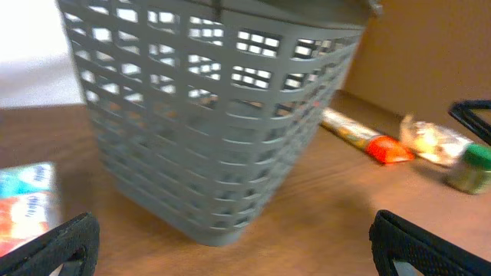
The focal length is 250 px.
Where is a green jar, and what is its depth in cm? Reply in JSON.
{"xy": [469, 175], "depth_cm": 49.1}
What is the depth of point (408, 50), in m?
0.849
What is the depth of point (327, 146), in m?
0.579
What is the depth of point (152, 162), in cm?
24.8
